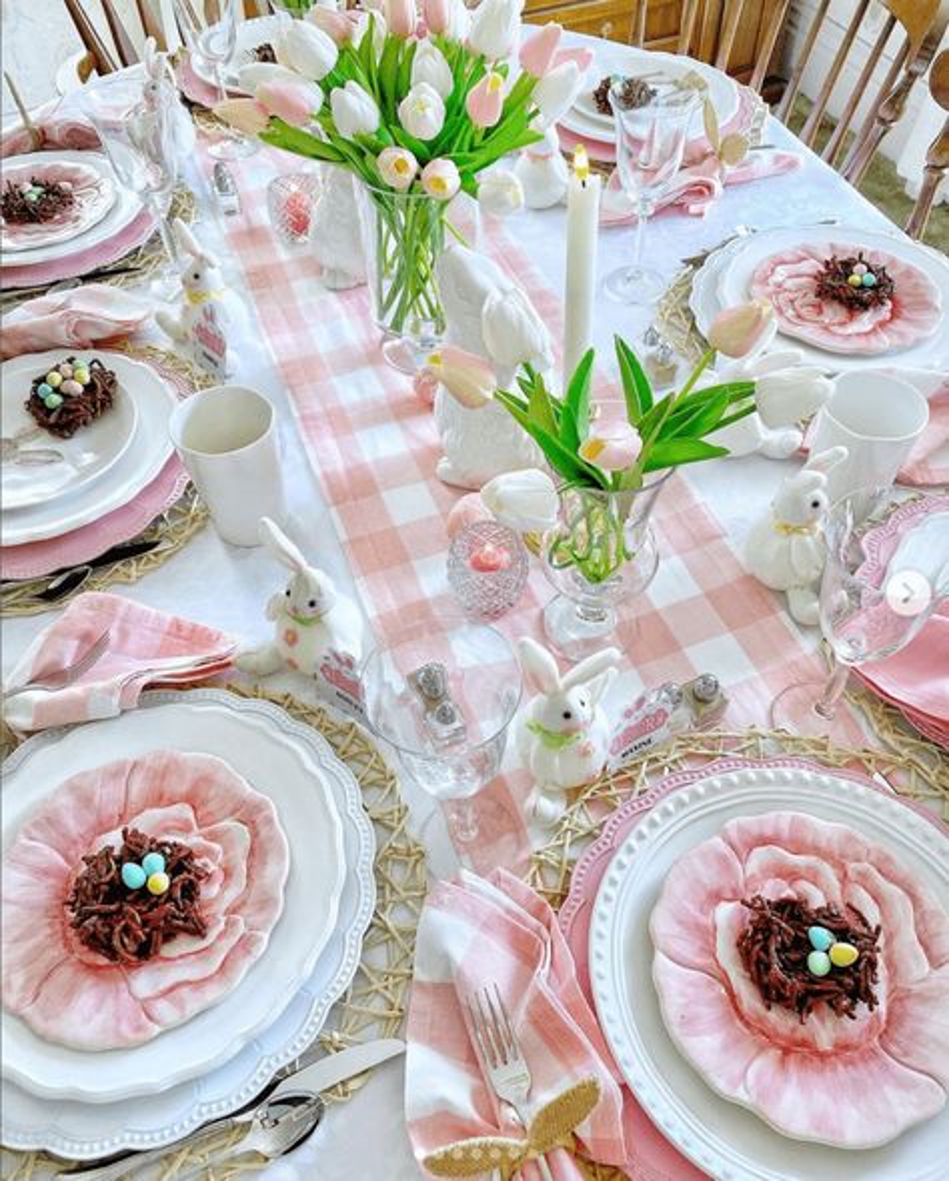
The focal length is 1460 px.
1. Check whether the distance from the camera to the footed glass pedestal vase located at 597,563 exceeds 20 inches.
Yes.
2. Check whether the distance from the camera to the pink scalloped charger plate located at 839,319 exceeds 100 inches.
No.
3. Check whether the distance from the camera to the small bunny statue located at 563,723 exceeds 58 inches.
No.
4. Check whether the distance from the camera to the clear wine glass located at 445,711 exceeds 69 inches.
No.
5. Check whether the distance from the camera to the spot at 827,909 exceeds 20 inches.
Yes.
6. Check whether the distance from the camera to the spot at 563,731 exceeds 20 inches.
Yes.
